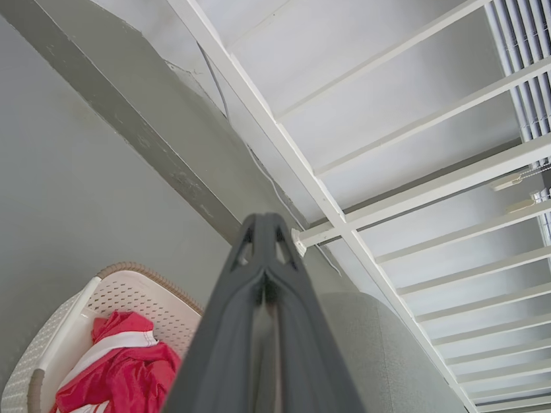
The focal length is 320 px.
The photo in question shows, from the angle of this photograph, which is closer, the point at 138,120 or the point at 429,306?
the point at 138,120

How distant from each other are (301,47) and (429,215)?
692mm

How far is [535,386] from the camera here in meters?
1.38

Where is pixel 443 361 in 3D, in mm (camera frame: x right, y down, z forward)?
(685, 635, 1350)

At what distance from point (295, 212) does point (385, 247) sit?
0.38 metres

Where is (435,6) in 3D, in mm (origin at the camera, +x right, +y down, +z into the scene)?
(393, -492, 800)

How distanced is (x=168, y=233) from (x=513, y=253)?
3.615 ft

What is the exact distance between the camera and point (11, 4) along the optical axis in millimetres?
506

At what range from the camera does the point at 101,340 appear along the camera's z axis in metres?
0.42

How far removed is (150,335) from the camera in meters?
0.48

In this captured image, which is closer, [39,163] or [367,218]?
[39,163]

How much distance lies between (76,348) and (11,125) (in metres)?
0.36

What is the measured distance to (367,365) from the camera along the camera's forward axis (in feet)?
1.88

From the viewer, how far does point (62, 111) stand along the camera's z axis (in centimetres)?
56.0

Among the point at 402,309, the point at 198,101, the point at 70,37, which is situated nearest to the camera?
the point at 70,37

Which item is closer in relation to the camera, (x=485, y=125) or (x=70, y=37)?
(x=70, y=37)

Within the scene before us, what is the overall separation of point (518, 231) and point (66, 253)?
123.1 centimetres

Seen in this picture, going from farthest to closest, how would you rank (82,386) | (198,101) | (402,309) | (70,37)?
(402,309) > (198,101) > (70,37) > (82,386)

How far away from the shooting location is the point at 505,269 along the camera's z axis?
1022 mm

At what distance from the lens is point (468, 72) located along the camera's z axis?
891 millimetres

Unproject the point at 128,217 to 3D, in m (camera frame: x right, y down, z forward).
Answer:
(-0.283, 0.021, 0.601)

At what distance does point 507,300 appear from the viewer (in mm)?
1109

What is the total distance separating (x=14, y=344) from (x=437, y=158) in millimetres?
1138
